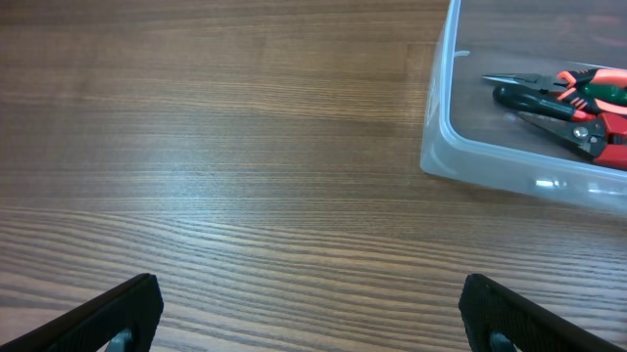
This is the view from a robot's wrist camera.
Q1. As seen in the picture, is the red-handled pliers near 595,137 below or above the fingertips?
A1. In the picture, the red-handled pliers near 595,137 is above the fingertips.

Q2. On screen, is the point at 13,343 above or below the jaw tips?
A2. In the picture, the point at 13,343 is below the jaw tips.

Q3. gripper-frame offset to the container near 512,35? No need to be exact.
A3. I'd say 224mm to the right, 60mm up and 321mm forward.

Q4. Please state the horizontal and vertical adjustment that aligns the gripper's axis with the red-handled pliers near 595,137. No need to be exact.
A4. The sideways and vertical offset from the gripper's axis to the red-handled pliers near 595,137 is 269mm to the right and 26mm down.

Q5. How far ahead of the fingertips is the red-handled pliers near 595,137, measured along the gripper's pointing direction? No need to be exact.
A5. Estimated 218mm.

